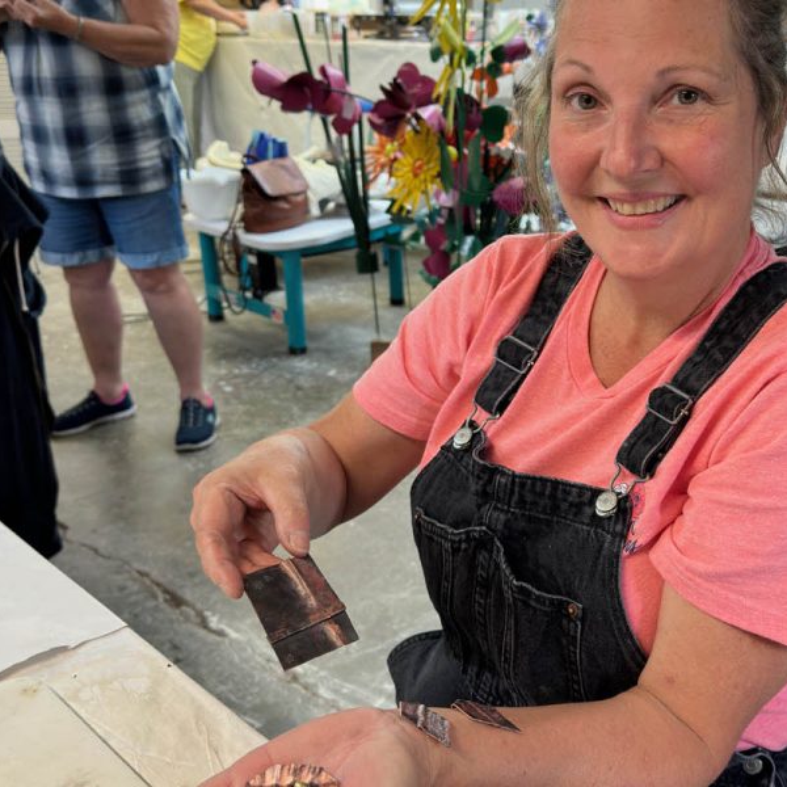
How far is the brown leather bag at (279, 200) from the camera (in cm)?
408.2
